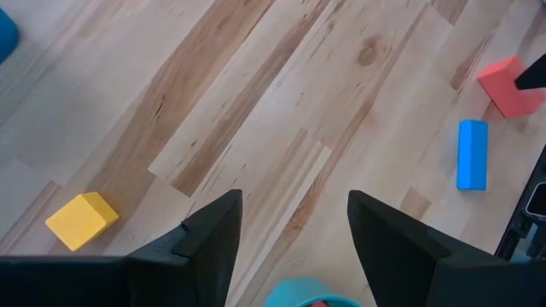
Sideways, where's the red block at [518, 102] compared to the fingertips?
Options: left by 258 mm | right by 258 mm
right by 258 mm
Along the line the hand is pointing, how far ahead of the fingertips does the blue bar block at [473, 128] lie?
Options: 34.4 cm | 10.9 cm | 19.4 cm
19.4 cm
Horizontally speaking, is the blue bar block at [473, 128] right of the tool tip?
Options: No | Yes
Yes
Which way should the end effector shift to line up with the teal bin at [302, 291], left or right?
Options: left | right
right
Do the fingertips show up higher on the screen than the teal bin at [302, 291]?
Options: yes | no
yes
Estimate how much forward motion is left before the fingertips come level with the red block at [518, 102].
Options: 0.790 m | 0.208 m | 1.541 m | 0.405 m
0.208 m
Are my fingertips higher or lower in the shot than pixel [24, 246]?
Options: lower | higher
higher
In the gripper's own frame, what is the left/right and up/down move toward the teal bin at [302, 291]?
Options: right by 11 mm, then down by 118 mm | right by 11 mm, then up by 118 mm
right by 11 mm, then down by 118 mm
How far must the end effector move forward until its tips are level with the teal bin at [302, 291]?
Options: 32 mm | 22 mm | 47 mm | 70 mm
70 mm
